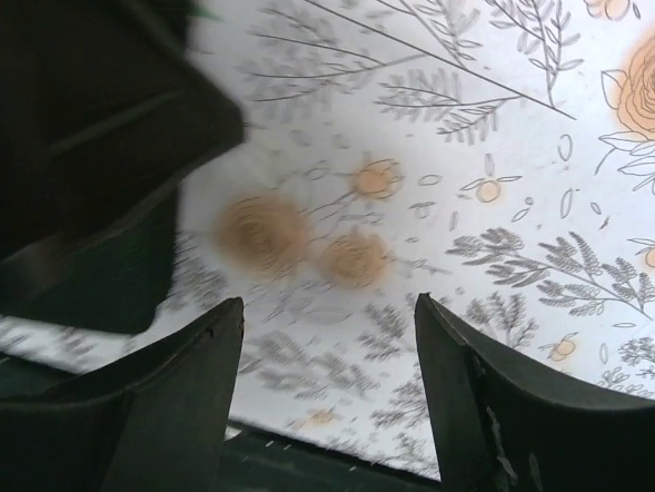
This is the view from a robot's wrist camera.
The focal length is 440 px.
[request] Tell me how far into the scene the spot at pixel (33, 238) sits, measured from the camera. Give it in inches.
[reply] Somewhere near 3.0 inches.
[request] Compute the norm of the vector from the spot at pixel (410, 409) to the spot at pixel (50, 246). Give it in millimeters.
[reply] Estimated: 205 millimeters.
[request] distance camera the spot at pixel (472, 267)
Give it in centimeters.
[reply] Its depth is about 19.7 centimeters.
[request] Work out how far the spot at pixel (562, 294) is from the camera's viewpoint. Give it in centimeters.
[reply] Roughly 20.4 centimeters.
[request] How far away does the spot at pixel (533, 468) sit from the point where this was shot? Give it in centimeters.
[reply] 6.2 centimeters or so.
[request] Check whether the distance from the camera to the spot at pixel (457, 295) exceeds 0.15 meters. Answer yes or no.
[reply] yes
